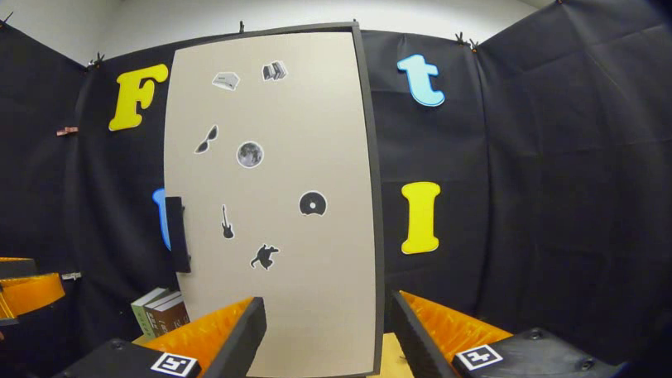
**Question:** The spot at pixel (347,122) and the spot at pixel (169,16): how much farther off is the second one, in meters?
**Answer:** Roughly 0.398 m

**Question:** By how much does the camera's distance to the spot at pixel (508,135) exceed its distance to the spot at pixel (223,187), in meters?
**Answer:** Roughly 0.539 m

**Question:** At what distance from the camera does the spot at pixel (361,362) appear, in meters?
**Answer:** Roughly 0.413 m

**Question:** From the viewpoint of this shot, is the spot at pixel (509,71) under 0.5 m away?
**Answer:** No

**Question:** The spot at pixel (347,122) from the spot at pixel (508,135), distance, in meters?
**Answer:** Roughly 0.885 m

